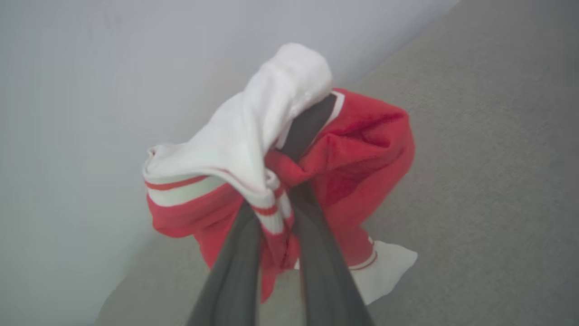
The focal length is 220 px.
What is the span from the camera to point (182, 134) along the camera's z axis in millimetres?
438

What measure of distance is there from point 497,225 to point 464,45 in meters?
0.34

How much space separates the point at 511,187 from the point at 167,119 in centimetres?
51.2

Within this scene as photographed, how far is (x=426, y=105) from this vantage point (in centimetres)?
33.4

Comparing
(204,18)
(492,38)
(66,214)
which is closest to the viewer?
(204,18)

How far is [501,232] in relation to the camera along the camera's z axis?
21.8cm

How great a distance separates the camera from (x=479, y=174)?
0.833 ft

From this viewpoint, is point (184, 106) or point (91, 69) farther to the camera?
point (184, 106)

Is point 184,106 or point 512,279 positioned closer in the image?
point 512,279

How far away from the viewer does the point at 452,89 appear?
0.34m

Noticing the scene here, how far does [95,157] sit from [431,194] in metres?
0.54

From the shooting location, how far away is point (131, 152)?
416mm

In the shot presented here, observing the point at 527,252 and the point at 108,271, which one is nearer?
the point at 527,252

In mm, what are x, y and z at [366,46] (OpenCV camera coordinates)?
(177, -247, 491)

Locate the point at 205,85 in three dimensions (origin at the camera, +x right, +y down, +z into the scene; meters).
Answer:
(-0.146, -0.128, 0.394)

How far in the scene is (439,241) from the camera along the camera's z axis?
0.760 feet

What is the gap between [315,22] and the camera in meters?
0.41

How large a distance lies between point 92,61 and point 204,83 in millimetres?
156

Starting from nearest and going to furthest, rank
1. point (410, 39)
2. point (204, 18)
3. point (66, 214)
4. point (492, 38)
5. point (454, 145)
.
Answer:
point (454, 145), point (204, 18), point (492, 38), point (66, 214), point (410, 39)

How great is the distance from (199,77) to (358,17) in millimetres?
331

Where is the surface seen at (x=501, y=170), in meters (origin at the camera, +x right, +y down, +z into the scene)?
(0.251, 0.016, 0.248)

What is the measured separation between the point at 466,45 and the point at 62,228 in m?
0.89

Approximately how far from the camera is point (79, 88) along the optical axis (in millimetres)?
316
